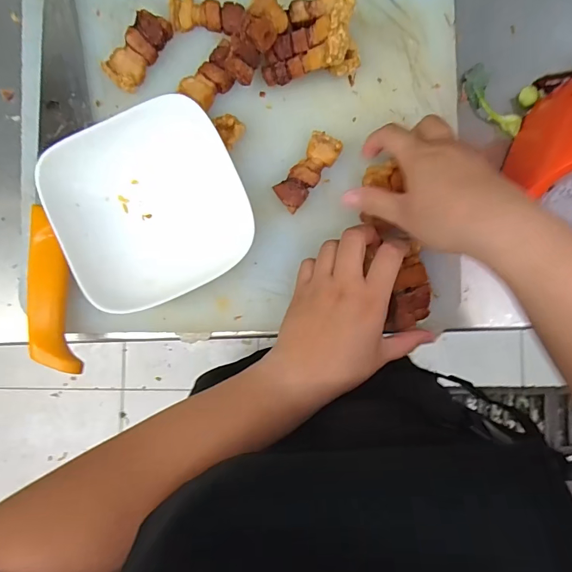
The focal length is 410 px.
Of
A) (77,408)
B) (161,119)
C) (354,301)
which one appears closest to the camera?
(354,301)

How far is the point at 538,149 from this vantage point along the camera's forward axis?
1.213 ft

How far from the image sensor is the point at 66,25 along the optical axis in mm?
370

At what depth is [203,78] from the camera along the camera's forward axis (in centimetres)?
35.9

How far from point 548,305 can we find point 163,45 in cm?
36.7

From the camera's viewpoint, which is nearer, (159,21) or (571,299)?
(571,299)

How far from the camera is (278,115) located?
1.230 feet

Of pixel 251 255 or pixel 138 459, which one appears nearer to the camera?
pixel 138 459

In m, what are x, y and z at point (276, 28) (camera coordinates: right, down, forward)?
(-0.008, -0.208, 0.336)

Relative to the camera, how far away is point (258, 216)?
1.195ft

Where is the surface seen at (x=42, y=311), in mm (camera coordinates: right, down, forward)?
(-203, 22, 336)

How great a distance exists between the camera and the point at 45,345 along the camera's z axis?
1.083ft

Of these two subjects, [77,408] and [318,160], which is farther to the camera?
[77,408]

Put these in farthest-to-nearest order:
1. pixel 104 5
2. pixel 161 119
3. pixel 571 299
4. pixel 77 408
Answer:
pixel 77 408, pixel 104 5, pixel 161 119, pixel 571 299

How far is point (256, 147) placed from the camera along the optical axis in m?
0.368

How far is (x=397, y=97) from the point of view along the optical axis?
1.241 ft

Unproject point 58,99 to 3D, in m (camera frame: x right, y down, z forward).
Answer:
(-0.200, -0.163, 0.362)

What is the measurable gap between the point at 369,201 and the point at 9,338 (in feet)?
1.150

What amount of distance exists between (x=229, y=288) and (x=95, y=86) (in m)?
0.219

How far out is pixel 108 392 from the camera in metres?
1.198

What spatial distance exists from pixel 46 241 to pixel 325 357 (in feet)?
0.825

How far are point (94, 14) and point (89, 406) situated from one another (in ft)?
3.572

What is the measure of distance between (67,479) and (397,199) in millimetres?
282
